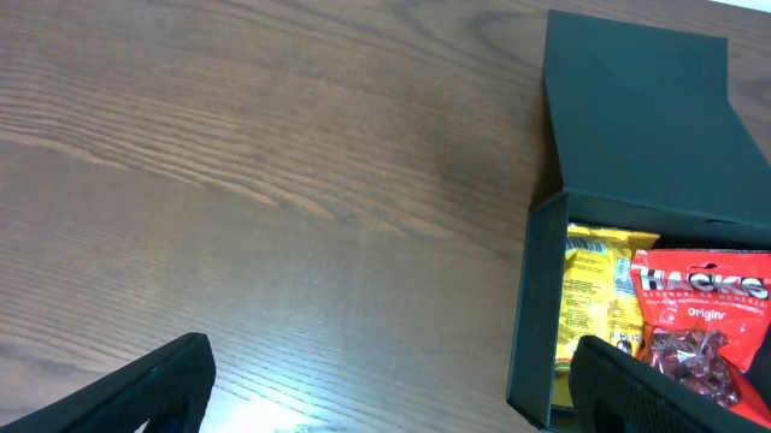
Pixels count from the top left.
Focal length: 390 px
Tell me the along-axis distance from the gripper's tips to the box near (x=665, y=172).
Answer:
The box: 246 mm.
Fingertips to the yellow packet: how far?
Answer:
301 mm away.
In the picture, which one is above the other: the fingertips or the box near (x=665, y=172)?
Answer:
The box near (x=665, y=172) appears above the fingertips in the picture.
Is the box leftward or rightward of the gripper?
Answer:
The box? right.
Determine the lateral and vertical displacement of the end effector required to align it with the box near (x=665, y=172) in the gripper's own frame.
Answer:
It's 238 mm right and 40 mm down.
